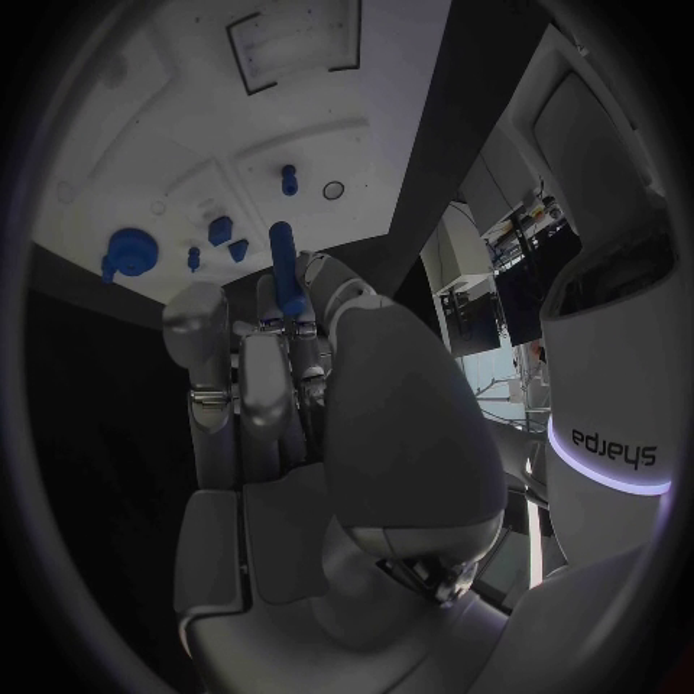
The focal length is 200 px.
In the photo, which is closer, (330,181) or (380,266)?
(330,181)

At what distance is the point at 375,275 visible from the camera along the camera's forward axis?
0.418m

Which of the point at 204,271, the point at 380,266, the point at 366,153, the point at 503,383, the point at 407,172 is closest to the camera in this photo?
the point at 366,153

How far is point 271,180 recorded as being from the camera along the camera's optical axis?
14.0 centimetres

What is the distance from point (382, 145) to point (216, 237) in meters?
0.171

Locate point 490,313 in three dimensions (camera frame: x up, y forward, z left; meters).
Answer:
(0.214, 1.286, -1.192)

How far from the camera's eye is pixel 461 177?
0.609 ft

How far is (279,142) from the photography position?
0.113m

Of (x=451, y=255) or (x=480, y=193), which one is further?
(x=451, y=255)

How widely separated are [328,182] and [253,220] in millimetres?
84

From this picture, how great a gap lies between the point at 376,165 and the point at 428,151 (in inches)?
2.33

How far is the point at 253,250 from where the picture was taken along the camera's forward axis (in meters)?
0.219

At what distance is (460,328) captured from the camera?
1492 mm

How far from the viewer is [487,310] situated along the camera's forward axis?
1.310 m

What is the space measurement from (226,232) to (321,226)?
0.369 feet

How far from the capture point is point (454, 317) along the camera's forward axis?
1.635 m

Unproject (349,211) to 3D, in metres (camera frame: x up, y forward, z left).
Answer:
(0.129, 0.212, -0.008)
